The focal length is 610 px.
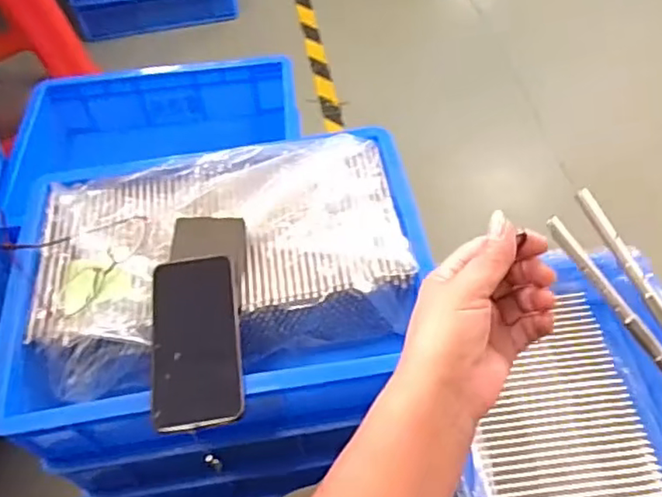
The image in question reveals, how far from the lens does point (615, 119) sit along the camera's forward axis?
1457mm

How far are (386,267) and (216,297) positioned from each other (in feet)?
0.547

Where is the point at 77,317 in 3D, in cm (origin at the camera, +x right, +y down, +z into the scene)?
(-24.0, 6.5, 57.5)

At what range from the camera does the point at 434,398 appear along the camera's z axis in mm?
343

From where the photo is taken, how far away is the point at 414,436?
33.7 centimetres

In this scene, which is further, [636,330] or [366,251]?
[366,251]

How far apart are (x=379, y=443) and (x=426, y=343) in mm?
64

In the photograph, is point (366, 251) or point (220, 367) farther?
point (366, 251)

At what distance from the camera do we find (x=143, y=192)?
67.6 centimetres

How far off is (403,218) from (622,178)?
929 mm

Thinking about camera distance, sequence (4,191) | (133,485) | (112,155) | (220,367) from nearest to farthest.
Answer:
(220,367)
(133,485)
(4,191)
(112,155)

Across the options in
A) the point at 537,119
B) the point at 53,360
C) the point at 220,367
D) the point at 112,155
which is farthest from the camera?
the point at 537,119

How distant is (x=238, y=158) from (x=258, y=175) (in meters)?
0.028

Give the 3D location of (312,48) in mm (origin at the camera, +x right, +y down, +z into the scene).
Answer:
(-44, -477, 1451)

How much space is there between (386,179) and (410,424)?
0.374 metres

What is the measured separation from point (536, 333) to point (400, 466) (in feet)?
0.471

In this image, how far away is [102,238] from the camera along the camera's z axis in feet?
2.096

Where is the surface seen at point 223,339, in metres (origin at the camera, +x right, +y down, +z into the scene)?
(-0.094, 0.080, 0.530)

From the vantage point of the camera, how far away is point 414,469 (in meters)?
0.331

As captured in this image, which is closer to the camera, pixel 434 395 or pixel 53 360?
pixel 434 395

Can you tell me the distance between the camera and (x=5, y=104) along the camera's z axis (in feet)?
5.347

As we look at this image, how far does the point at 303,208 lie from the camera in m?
0.647

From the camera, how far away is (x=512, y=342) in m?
0.410
